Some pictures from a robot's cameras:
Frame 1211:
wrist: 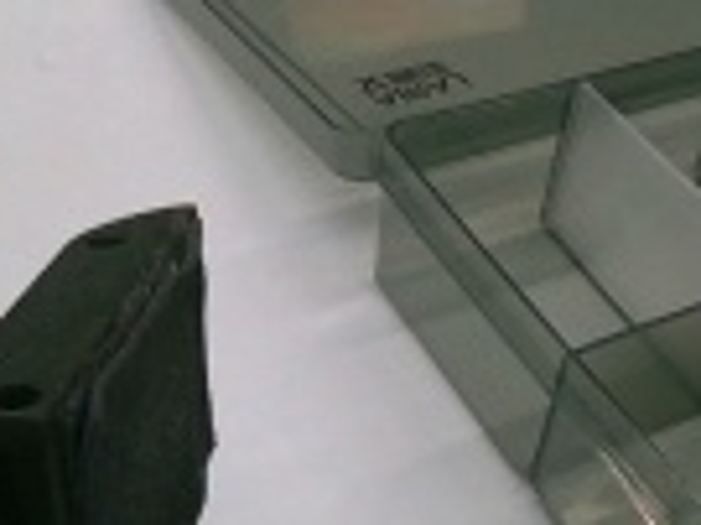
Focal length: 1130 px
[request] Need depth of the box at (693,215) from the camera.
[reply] approximately 21.8 cm
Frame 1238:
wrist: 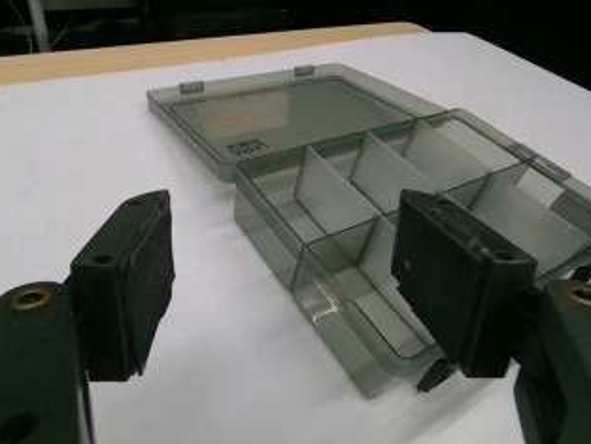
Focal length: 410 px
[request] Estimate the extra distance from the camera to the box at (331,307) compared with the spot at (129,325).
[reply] approximately 11.1 cm
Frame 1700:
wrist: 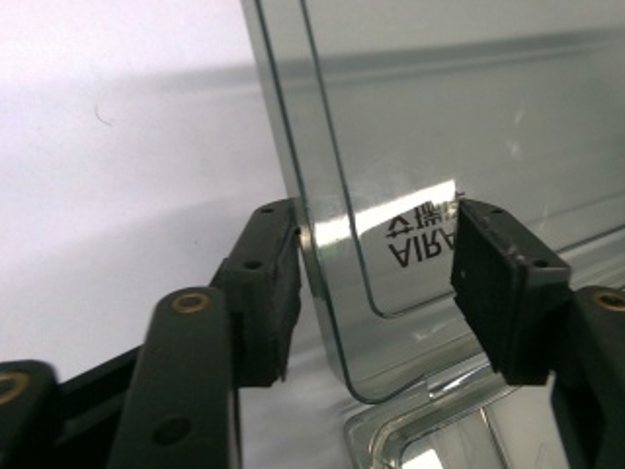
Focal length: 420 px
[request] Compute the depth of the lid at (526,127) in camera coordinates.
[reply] approximately 15.9 cm
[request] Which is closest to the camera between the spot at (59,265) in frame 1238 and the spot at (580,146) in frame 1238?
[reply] the spot at (59,265) in frame 1238
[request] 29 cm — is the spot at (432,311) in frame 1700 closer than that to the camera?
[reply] yes
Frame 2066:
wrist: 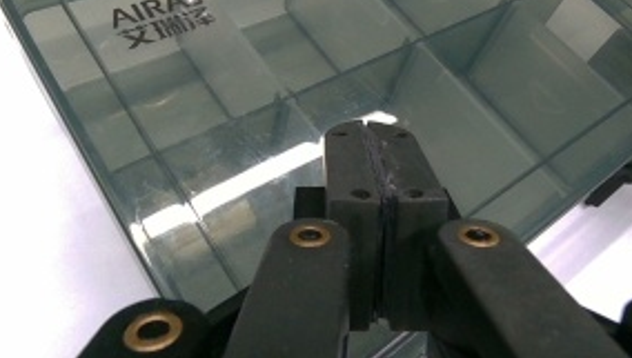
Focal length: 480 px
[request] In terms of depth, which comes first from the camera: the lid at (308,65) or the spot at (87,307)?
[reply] the spot at (87,307)
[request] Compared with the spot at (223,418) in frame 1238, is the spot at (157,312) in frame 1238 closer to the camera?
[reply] yes
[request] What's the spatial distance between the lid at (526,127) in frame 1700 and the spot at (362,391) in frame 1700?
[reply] approximately 11.9 cm
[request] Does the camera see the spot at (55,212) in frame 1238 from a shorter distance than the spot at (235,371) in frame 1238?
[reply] no
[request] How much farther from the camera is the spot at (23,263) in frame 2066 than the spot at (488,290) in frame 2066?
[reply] approximately 7.6 cm
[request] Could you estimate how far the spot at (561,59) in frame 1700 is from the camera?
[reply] approximately 17.2 cm
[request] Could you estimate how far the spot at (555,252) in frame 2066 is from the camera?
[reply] approximately 16.8 cm
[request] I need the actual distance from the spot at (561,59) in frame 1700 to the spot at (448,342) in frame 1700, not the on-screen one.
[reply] approximately 13.6 cm
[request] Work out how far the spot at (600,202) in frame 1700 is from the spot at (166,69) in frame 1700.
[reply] approximately 16.9 cm
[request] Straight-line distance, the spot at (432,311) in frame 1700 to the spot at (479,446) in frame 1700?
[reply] approximately 4.7 cm
